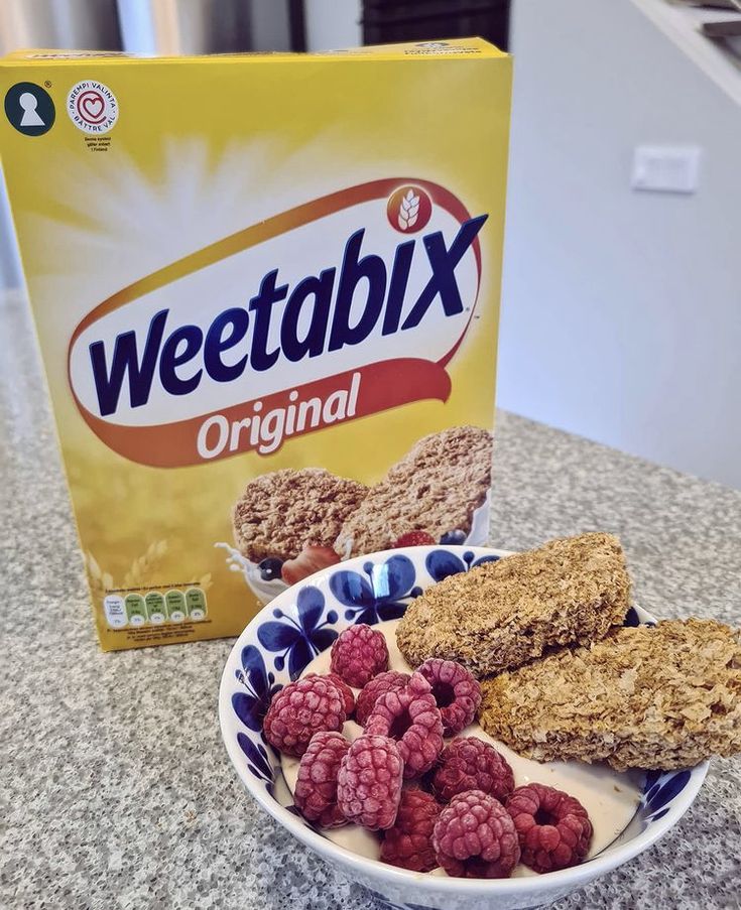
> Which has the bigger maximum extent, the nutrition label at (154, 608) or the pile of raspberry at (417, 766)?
The pile of raspberry.
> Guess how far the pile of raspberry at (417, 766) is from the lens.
Approximately 35.9 cm.
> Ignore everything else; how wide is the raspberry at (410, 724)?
Approximately 2.4 cm.
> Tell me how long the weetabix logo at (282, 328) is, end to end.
Approximately 16.0 cm.
